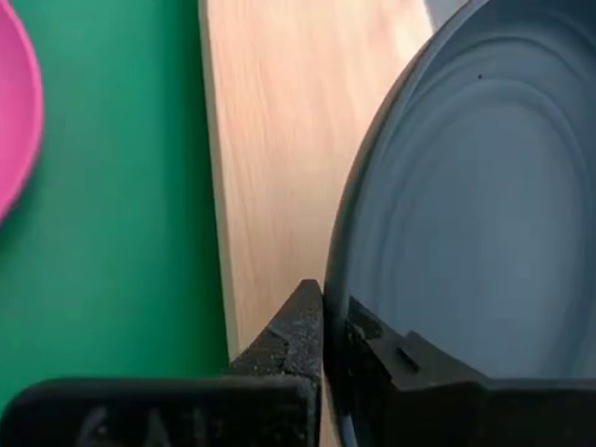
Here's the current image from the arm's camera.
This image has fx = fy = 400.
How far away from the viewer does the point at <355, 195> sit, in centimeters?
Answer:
About 9.3 centimeters
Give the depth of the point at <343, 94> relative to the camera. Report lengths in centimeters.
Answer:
About 24.2 centimeters
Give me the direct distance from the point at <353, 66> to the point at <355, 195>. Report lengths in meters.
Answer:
About 0.191 meters
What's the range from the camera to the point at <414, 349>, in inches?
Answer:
About 2.6 inches
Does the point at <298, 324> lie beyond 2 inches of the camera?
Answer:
Yep
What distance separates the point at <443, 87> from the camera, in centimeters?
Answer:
About 12.3 centimeters
